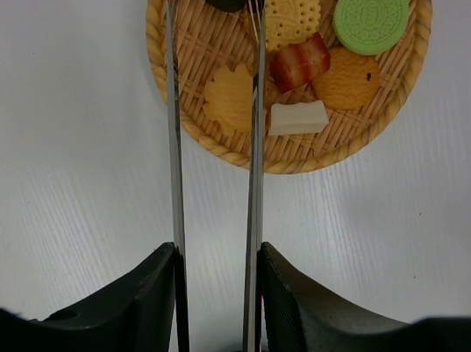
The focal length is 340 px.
Would you mind estimating how wide the food located at (348, 84) is in metres? Digits only.
0.034
what's the real distance the woven plate located at (214, 39) to the green round located at (370, 23)
In metres, please. Digits only.
0.097
